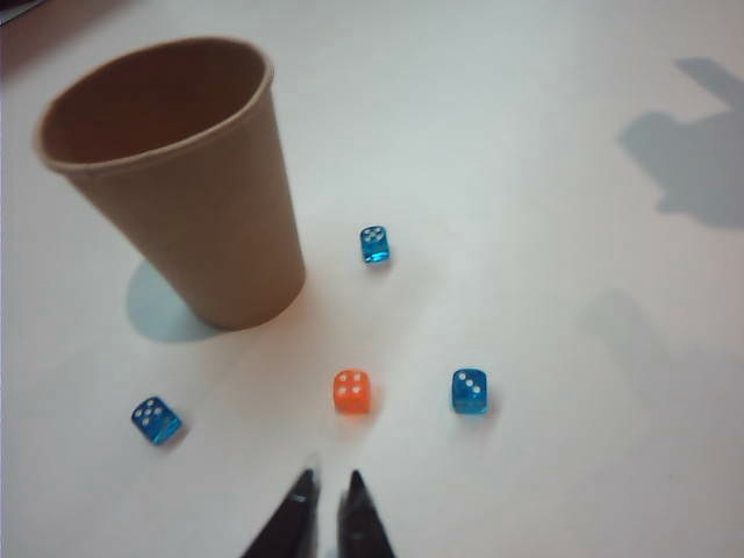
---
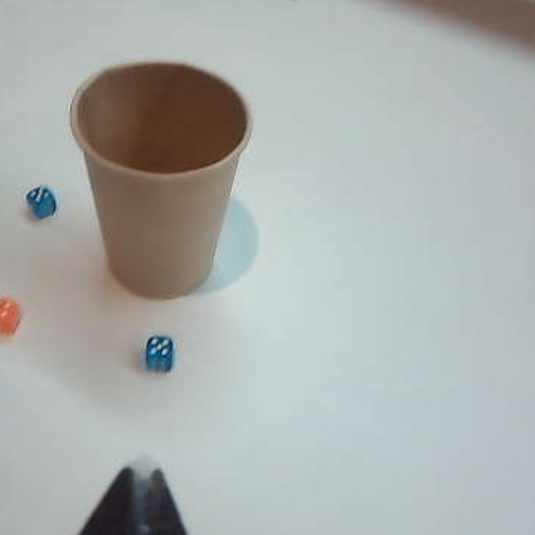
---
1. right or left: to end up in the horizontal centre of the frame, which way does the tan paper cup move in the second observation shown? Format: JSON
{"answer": "right"}
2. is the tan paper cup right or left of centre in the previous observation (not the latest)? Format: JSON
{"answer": "left"}
